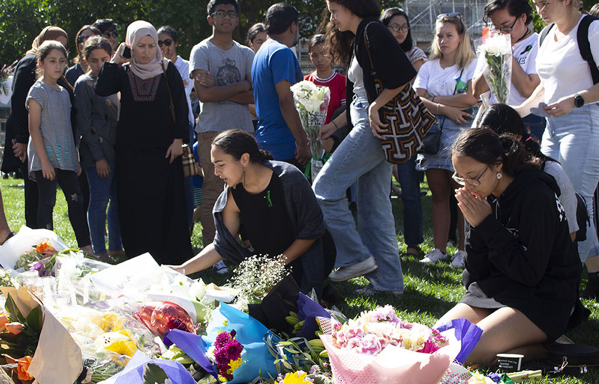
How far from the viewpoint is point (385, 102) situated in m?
3.80

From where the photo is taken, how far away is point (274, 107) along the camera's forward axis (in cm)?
490

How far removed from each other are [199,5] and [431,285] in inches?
506

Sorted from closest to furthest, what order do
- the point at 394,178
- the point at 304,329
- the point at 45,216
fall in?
the point at 304,329 < the point at 45,216 < the point at 394,178

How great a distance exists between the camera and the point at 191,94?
23.9 ft

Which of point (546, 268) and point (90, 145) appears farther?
point (90, 145)

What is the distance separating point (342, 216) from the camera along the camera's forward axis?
407 centimetres

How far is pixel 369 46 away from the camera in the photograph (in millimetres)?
3777

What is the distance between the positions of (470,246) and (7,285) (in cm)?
246

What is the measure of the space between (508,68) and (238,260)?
7.22 feet

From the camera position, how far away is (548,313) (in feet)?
9.82

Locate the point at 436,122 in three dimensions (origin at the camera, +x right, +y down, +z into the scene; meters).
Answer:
(1.15, -0.59, 5.11)

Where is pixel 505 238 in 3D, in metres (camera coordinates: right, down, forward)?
(1.01, 0.23, 2.98)

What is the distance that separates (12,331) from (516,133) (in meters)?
2.65

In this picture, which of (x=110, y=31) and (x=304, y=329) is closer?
(x=304, y=329)

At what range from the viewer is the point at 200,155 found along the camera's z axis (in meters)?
5.43

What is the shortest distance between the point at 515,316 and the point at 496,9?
8.12 feet

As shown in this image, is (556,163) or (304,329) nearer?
(304,329)

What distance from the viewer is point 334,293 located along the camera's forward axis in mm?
3986

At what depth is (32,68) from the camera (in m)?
5.35

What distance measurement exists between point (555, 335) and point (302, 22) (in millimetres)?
15768

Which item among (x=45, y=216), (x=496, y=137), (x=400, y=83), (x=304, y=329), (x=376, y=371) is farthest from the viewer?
(x=45, y=216)

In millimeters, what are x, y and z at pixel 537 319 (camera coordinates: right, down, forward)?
(1158, 619, 2967)
